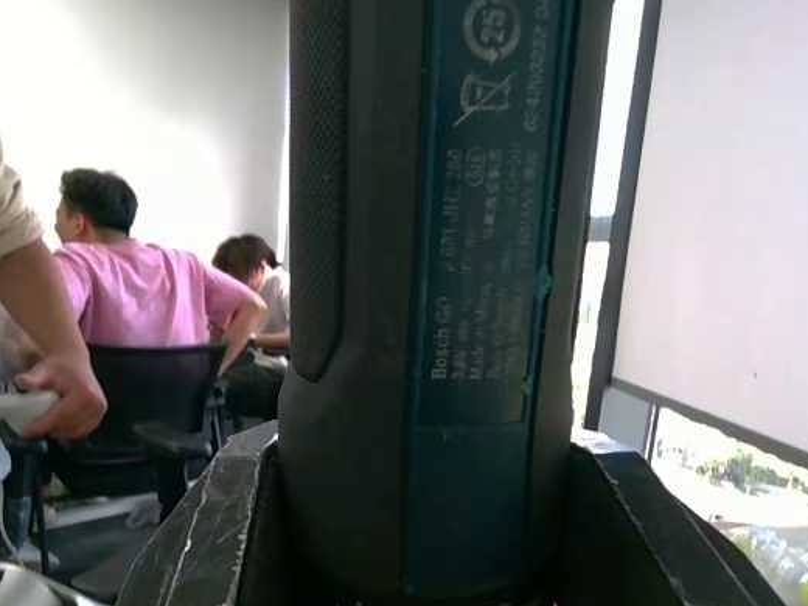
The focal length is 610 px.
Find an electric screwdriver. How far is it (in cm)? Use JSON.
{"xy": [445, 115], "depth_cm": 5.9}
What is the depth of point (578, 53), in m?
0.060
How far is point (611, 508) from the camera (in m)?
0.069
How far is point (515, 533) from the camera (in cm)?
7.3
